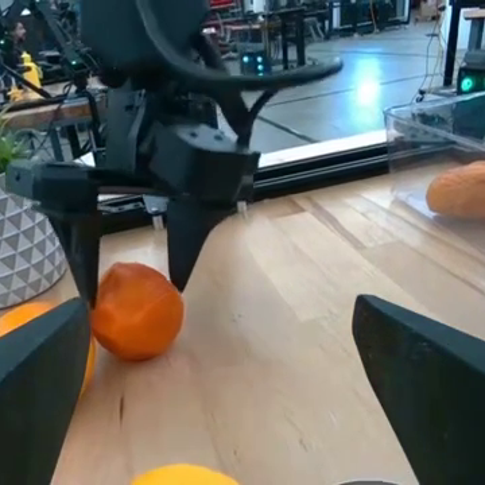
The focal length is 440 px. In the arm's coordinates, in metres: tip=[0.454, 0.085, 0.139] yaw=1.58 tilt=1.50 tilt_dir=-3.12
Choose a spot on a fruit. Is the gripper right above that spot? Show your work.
Fruit: pixel (138, 313)
Going straight down, the gripper lands: below the picture
Gap right in the picture ≈ -0.063 m
Gap up in the picture ≈ 0.162 m
Picture right, in the arm's axes = (cos(yaw), sin(yaw)) = (cos(1.58), sin(1.58)) = (-0.009, 1.000)
Picture up, in the arm's axes = (-sin(yaw), cos(yaw)) = (-1.000, -0.009)
Move = gap right × picture right + gap up × picture up = -0.063 × (-0.009, 1.000) + 0.162 × (-1.000, -0.009) = (-0.161, -0.064) m
New position = tip + move = (0.454, 0.085) + (-0.161, -0.064) = (0.293, 0.021) m
Length of the move = √((-0.161)² + (-0.064)²) = 0.173 m
Lined up (within 0.02 m)? 0.173 ≥ 0.02, so no
